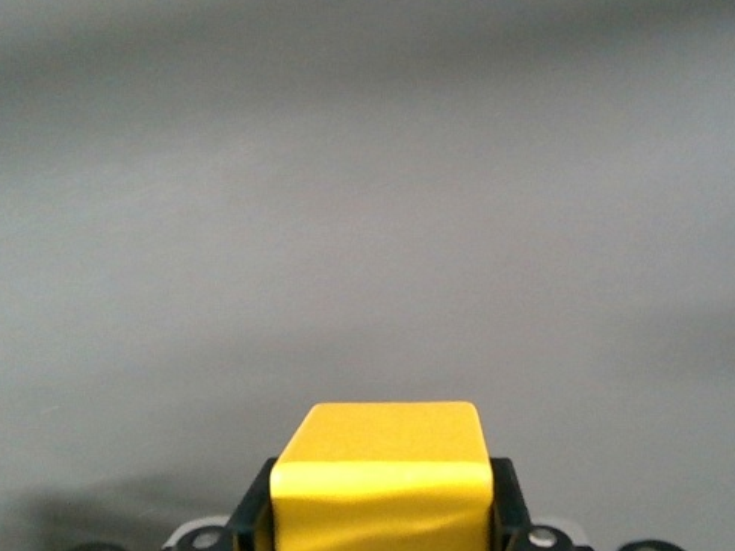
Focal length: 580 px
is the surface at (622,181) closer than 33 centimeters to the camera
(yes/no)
No.
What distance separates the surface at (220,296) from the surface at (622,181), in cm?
33.5 centimeters.
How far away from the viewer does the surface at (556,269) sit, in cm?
44.4 centimeters.
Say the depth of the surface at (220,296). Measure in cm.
49.6 centimeters.
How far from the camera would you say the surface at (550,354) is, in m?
0.456 meters.
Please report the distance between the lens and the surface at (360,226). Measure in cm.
46.5 centimeters.
